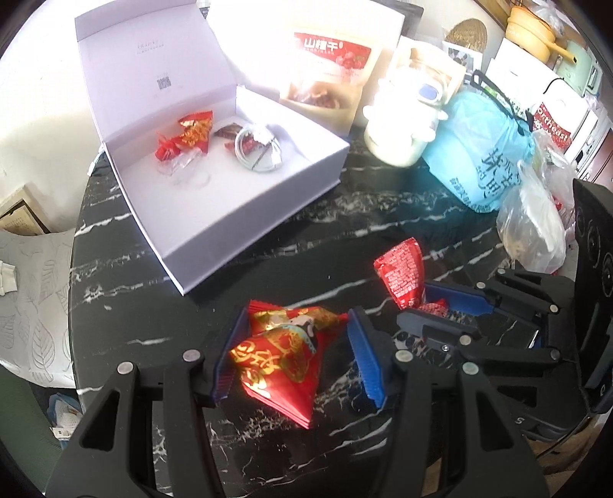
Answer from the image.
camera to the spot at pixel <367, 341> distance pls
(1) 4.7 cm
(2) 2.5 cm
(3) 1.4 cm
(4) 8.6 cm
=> 4
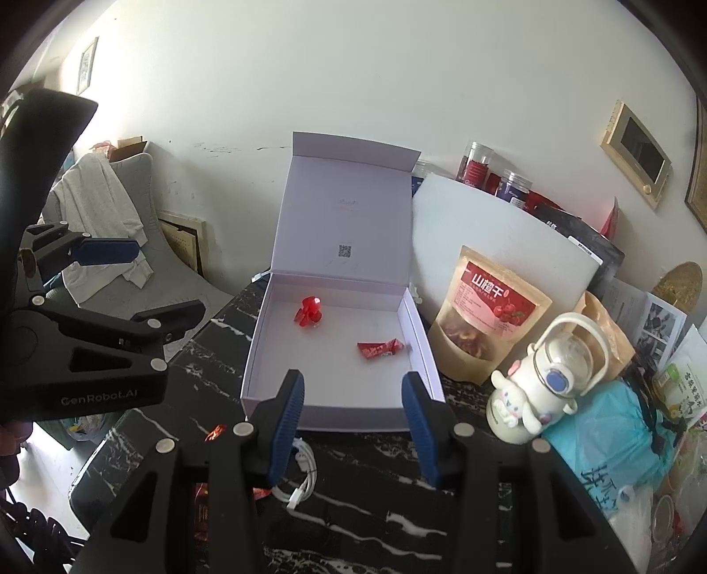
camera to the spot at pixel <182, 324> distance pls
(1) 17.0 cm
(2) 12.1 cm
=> 2
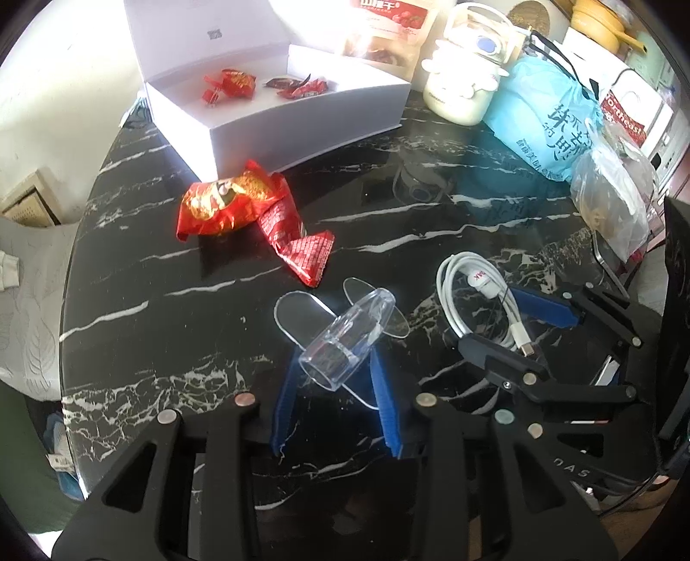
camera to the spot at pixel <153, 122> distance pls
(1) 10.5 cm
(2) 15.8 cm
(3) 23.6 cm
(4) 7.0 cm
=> 3
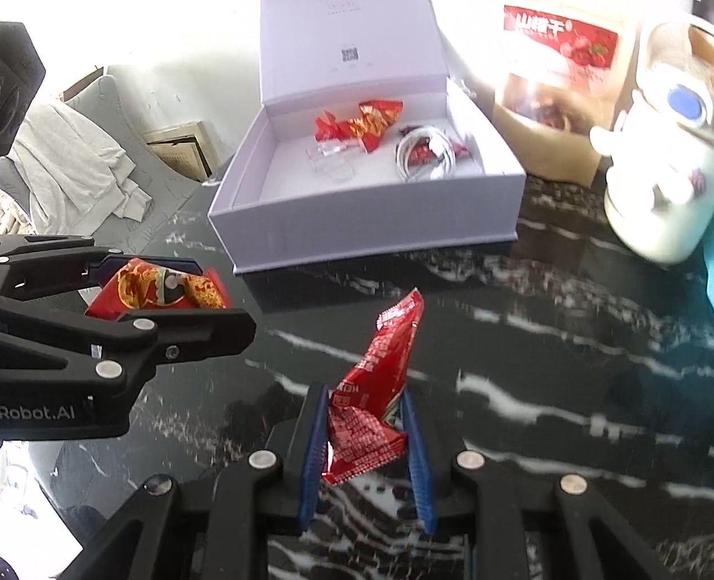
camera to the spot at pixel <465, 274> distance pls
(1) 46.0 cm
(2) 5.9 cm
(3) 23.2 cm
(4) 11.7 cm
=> 3
